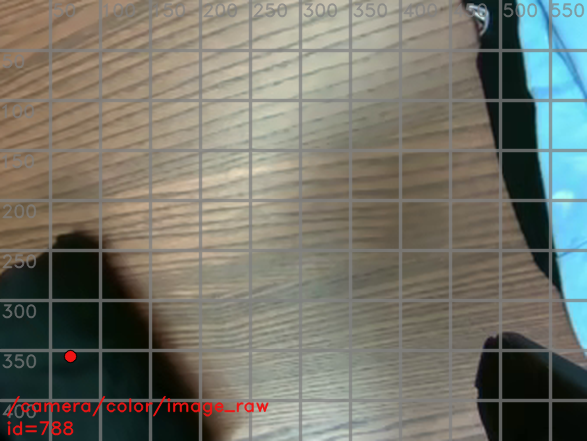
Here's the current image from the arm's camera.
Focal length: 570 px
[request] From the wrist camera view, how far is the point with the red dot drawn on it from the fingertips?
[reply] 10.8 in.
